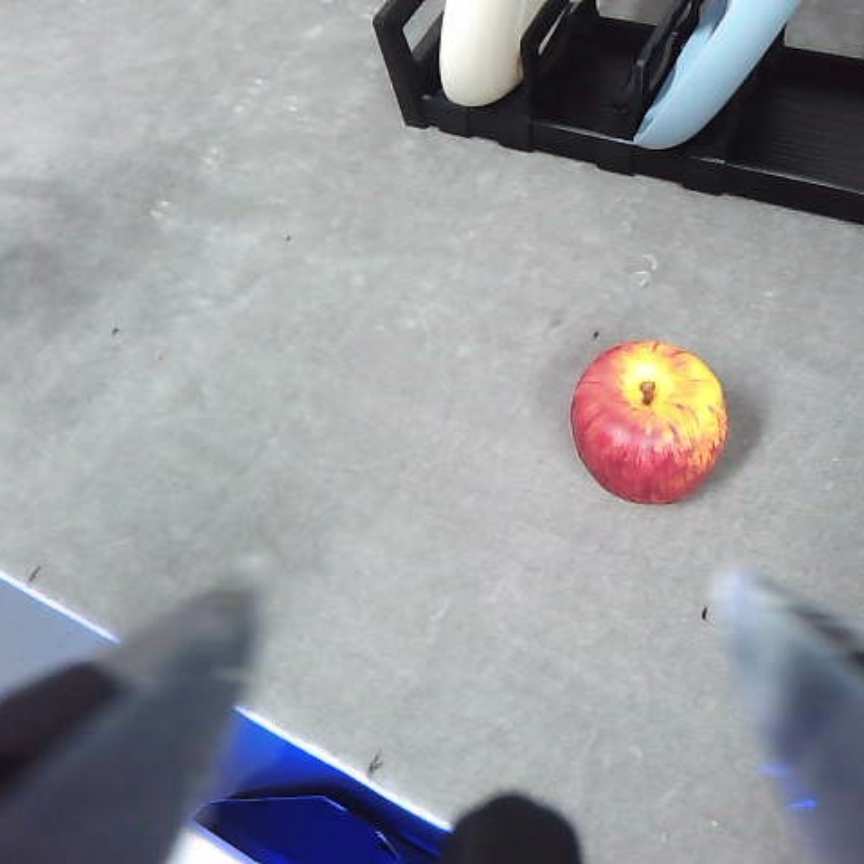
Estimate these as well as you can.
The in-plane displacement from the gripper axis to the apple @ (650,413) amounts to 6.8 centimeters to the right and 5.0 centimeters down.
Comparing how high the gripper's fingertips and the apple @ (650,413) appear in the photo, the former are lower.
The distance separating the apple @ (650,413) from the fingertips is 23.5 centimeters.
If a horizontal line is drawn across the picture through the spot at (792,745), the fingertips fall above it.
